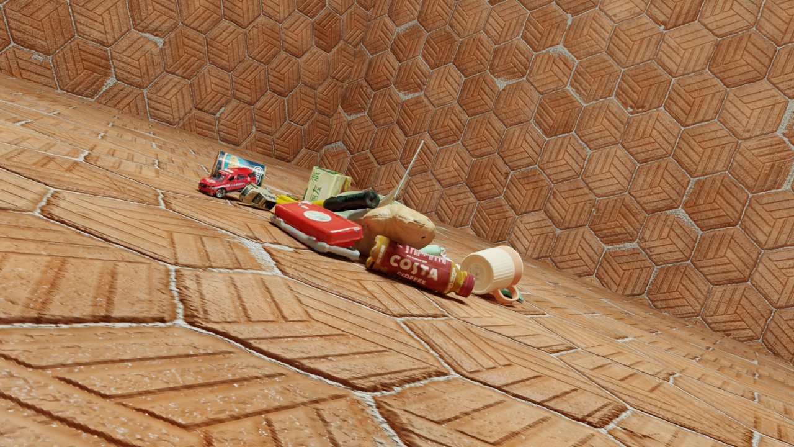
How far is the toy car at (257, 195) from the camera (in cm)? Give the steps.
Opposite edges: (241, 191), (275, 204)
Actual span ≈ 7.3 cm
Apparent span = √((275 − 241)² + (204 − 191)²) = 36 px
Focal length ≈ 570 px
Distance from the camera = focal length × actual span / apparent span = 570 × 7.3 / 36 = 115.6 cm
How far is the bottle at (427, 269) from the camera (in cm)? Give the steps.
Opposite edges: (370, 251), (473, 287)
Actual span ≈ 17.8 cm
Apparent span = √((473 − 370)² + (287 − 251)²) = 109 px
Distance from the camera = focal length × actual span / apparent span = 570 × 17.8 / 109 = 93.1 cm
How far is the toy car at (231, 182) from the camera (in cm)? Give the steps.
Opposite edges: (200, 191), (252, 169)
Actual span ≈ 11.1 cm
Apparent span = √((252 − 200)² + (191 − 169)²) = 56 px
Distance from the camera = focal length × actual span / apparent span = 570 × 11.1 / 56 = 113.0 cm
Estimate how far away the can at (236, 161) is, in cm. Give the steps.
Opposite edges: (216, 160), (264, 175)
Actual span ≈ 11.5 cm
Apparent span = √((264 − 216)² + (175 − 160)²) = 50 px
Distance from the camera = focal length × actual span / apparent span = 570 × 11.5 / 50 = 131.1 cm
